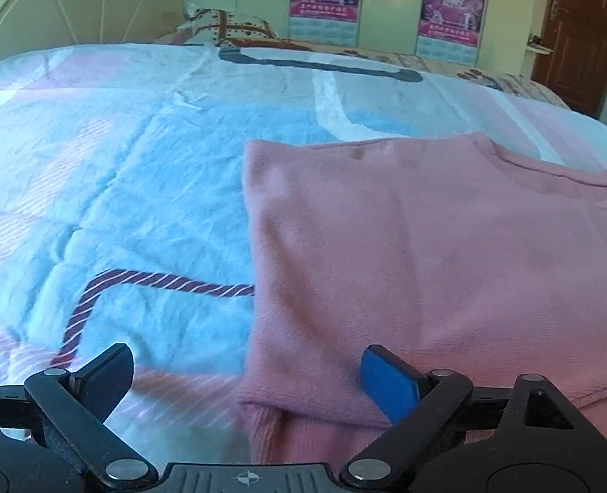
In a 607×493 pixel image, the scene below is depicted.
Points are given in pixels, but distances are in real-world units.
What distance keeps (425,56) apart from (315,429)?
7.978ft

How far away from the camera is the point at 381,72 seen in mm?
452

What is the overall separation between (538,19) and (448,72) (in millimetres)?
1558

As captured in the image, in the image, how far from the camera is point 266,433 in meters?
0.130

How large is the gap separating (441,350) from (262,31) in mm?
1492

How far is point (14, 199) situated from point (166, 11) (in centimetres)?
179.3

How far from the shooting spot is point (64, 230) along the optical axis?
199 millimetres

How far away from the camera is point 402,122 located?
1.138 ft

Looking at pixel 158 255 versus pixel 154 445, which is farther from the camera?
pixel 158 255

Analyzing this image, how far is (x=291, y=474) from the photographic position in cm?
6.0

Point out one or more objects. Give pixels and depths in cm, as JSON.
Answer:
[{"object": "bed cover", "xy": [28, 179], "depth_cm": 22.8}]

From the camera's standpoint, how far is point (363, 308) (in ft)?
0.583

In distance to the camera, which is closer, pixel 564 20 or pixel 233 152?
pixel 233 152

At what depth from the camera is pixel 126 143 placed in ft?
0.888

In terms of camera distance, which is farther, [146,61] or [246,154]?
[146,61]

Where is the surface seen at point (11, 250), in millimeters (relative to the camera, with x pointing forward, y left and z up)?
(181, 153, -2)

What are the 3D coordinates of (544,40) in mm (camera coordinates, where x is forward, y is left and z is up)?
(2402, -1826, 1494)

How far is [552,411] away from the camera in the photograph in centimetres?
7.8
